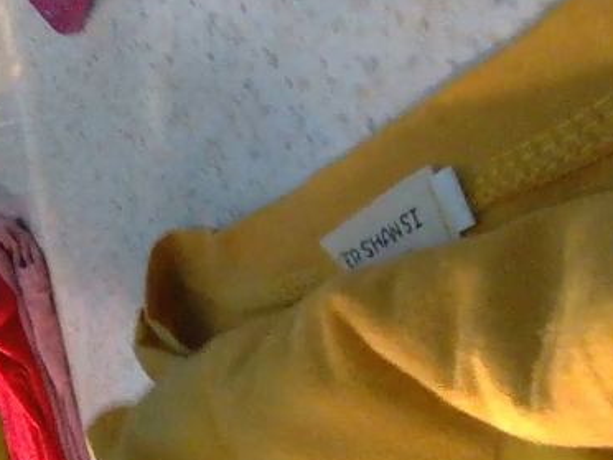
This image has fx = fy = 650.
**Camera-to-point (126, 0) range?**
20.5 cm

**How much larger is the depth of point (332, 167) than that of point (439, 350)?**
4.5 cm

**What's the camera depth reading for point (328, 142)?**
14.1 cm

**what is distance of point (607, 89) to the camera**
8.9 cm

